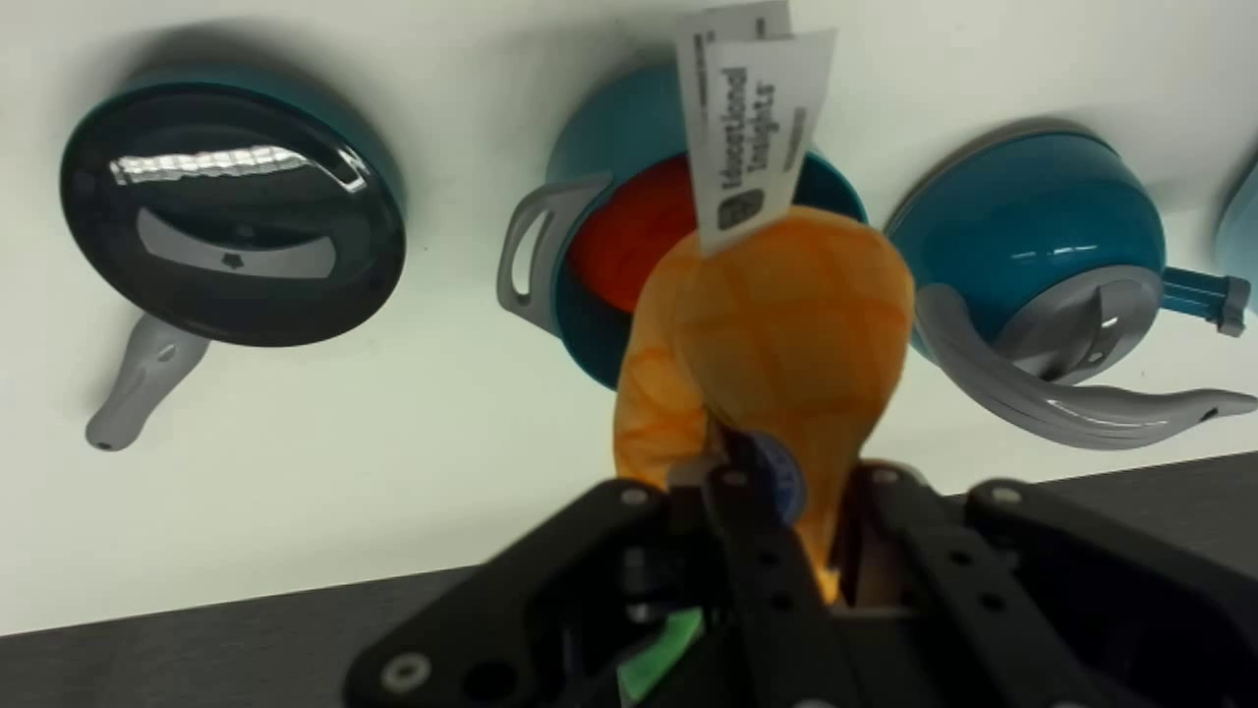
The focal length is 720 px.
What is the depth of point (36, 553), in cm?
41.7
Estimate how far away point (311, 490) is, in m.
0.417
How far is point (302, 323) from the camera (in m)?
0.285
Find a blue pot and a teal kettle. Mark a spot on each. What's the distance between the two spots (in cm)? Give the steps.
Blue pot: pixel (622, 134), depth ≈ 23.3 cm
Teal kettle: pixel (1024, 232), depth ≈ 29.3 cm
Difference in the image plane ≈ 16.3 cm
Depth difference = 29.3 − 23.3 = 6.0 cm
Distance = √(difference in the image plane² + depth difference²) = √(16.3² + 6.0²) = 17.4 cm
